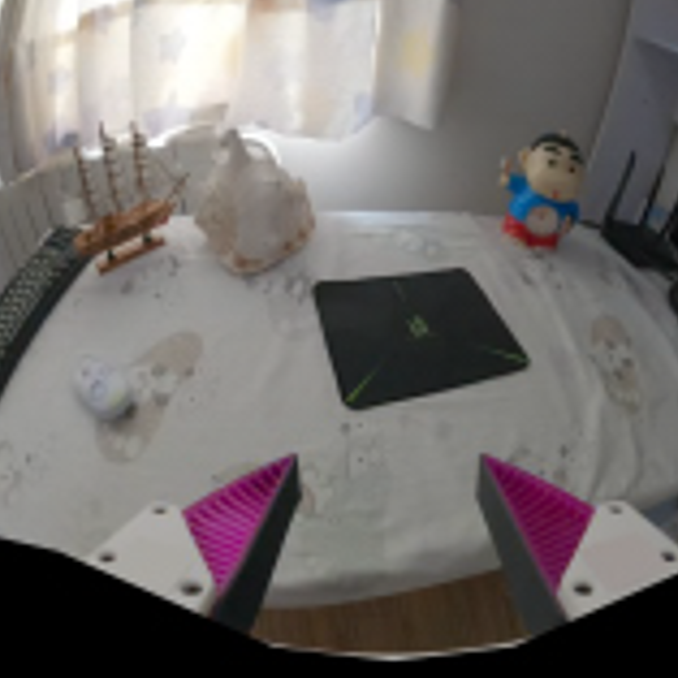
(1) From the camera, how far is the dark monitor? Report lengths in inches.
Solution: I can't tell, because I don't see any dark monitor.
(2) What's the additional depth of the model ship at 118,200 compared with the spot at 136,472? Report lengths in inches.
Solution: The model ship at 118,200 sits 6 in further back.
